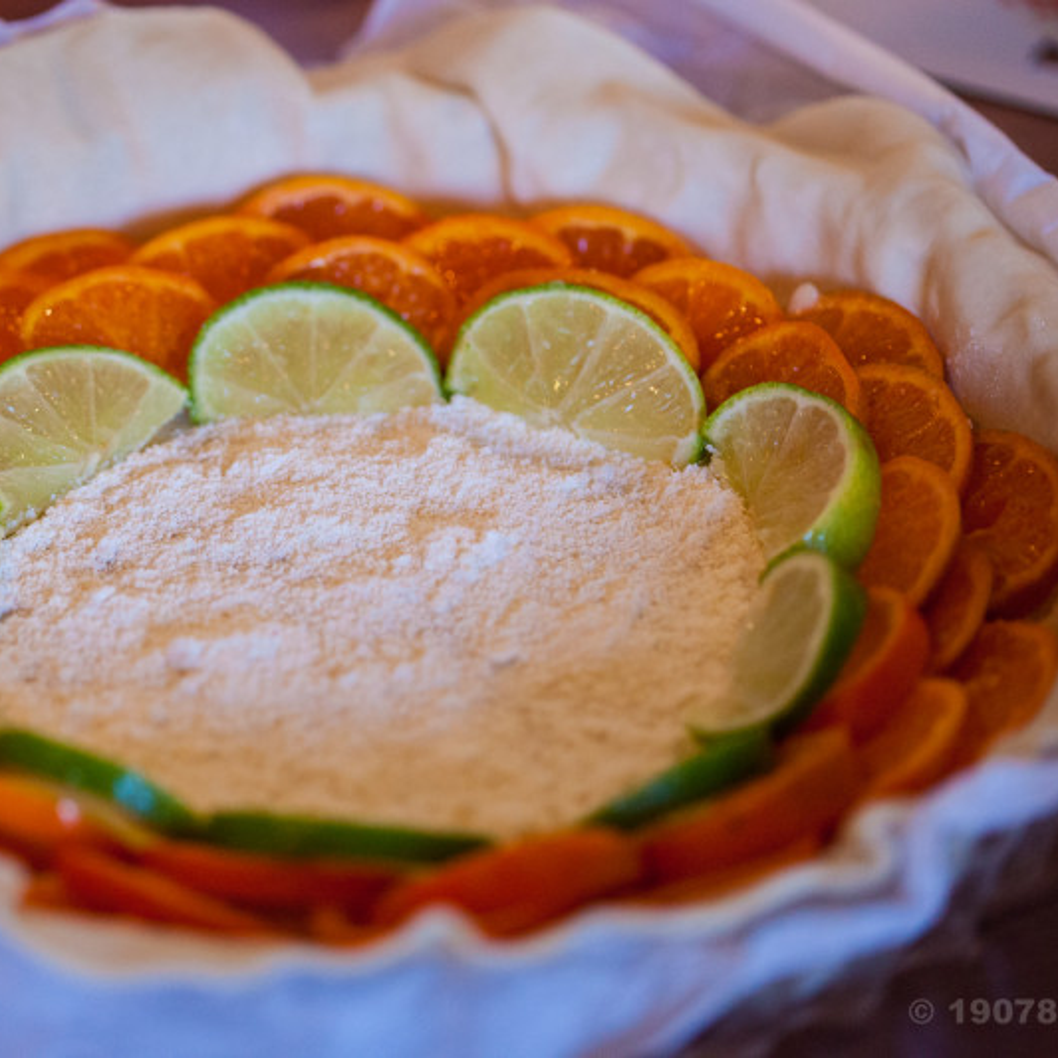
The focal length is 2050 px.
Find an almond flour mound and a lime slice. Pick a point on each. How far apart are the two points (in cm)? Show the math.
Almond flour mound: at (380, 614), depth ≈ 37.8 cm
Lime slice: at (334, 838), depth ≈ 32.3 cm
Offset across the image ≈ 3.4 cm
Depth offset = 37.8 − 32.3 = 5.5 cm
Distance = √(offset across the image² + depth offset²) = √(3.4² + 5.5²) = 6.5 cm
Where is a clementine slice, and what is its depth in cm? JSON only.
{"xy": [594, 282], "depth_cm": 43.0}
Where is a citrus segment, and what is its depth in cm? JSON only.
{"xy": [582, 370], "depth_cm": 41.6}
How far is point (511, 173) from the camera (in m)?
0.47
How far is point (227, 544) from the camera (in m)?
0.39
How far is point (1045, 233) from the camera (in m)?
0.41
